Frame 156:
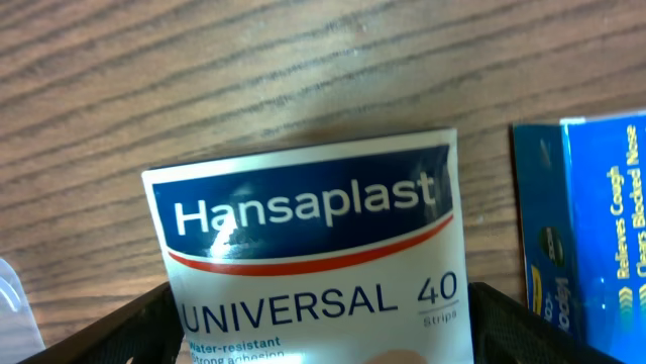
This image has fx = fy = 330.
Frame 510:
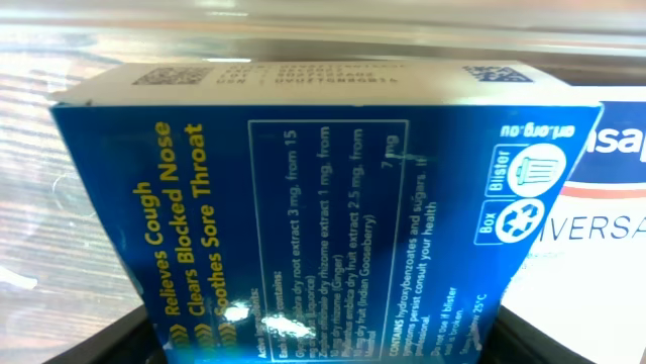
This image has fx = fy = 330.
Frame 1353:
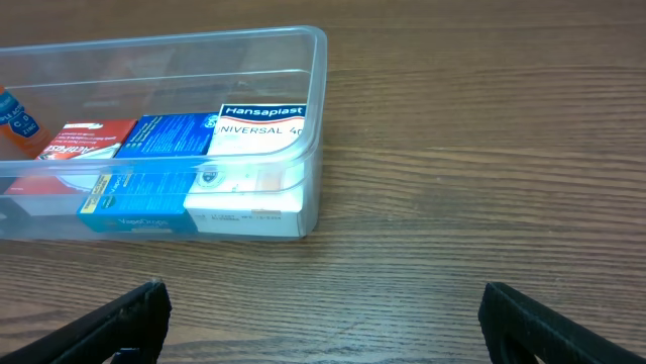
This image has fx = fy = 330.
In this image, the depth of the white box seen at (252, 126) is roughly 25.6 cm.
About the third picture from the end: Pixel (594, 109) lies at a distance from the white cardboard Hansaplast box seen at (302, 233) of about 10.6 cm.
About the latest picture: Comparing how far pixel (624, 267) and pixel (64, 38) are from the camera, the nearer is pixel (624, 267).
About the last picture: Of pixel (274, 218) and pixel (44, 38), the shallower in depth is pixel (274, 218).
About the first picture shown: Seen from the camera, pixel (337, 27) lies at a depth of 10.8 cm.
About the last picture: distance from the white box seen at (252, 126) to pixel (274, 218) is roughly 8.1 cm
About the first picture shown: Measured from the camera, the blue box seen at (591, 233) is 8.3 cm away.
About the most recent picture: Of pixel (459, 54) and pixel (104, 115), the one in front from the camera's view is pixel (104, 115).
